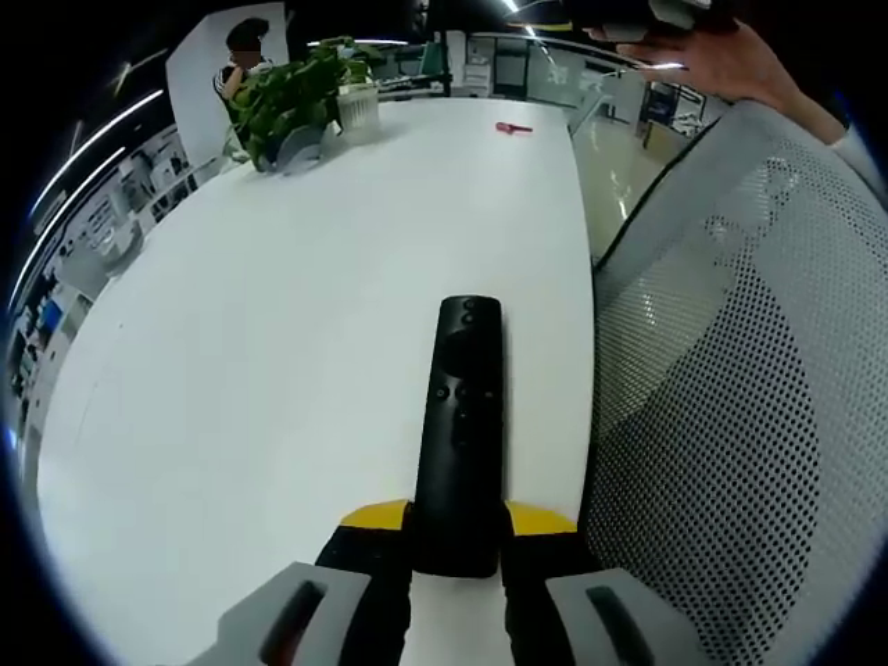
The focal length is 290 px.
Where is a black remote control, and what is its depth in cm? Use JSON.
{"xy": [458, 512], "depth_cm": 10.2}
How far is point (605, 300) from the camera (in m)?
0.201
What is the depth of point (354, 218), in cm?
27.2
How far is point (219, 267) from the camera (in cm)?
24.7
